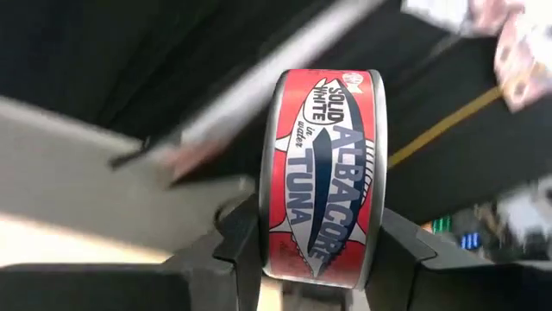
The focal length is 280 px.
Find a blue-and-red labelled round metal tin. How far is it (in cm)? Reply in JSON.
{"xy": [324, 155], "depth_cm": 7.5}
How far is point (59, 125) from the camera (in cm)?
130.4
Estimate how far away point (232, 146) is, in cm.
139.5
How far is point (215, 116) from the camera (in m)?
1.265
